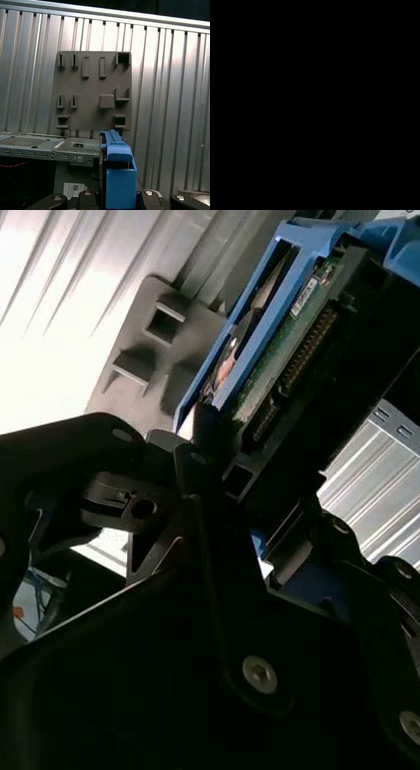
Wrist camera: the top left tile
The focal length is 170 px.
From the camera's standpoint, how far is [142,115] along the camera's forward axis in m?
0.485

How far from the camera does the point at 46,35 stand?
48.8cm

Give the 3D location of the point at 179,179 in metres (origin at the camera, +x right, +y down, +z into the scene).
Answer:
(0.208, 0.211, 0.479)

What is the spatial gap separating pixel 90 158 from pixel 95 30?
0.358 metres

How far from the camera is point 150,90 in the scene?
1.604 feet

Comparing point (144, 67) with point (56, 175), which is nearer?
point (56, 175)

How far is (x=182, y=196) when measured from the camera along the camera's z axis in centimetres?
10.4

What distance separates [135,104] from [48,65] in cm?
26.5

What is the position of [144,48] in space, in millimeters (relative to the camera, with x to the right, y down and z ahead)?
(113, -161, 494)

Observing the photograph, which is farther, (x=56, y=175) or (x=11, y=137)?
(x=11, y=137)

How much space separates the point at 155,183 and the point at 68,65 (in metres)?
0.405

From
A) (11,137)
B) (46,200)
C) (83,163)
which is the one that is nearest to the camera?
(46,200)

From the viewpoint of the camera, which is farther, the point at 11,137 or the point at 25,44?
the point at 25,44

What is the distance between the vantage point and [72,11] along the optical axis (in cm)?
49.5

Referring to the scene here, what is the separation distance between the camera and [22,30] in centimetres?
48.5

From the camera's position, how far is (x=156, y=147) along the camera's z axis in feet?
1.581

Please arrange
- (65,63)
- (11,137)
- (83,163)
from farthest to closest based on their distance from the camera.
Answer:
(65,63) > (11,137) > (83,163)

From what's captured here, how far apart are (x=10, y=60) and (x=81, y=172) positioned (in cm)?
37.1

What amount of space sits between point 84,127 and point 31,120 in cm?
14.8

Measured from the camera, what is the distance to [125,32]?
1.620 ft

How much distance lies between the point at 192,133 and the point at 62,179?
373 millimetres

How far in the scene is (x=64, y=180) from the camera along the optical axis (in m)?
0.315

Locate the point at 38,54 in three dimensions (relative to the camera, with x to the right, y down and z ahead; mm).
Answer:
(-187, -140, 483)
